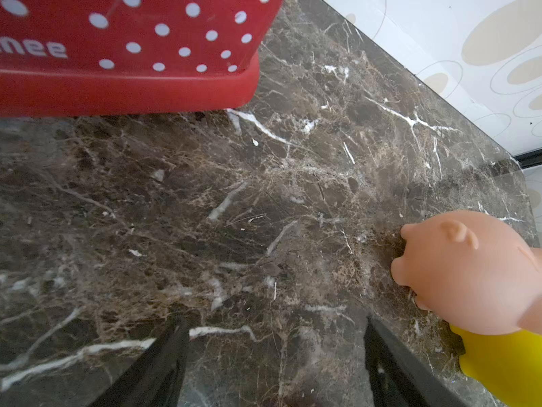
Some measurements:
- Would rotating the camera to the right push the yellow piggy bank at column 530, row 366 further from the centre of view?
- no
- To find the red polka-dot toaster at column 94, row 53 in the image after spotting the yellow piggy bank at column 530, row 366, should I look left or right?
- left
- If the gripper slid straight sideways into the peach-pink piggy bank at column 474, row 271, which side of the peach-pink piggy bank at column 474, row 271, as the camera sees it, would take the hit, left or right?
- left
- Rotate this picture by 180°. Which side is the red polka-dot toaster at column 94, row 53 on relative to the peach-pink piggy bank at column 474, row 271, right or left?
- right
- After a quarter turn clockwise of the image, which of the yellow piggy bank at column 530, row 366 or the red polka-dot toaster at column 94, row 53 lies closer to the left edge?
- the yellow piggy bank
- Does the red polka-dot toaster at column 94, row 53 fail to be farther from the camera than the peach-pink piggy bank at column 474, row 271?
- yes
